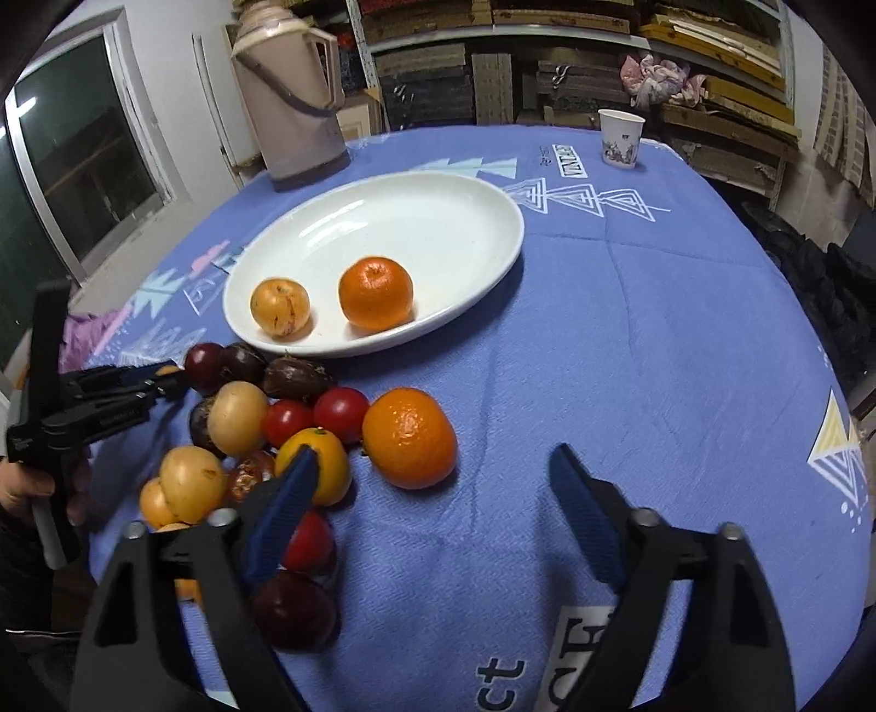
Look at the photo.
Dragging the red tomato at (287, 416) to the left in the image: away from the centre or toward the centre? away from the centre
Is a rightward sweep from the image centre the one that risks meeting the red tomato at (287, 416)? no
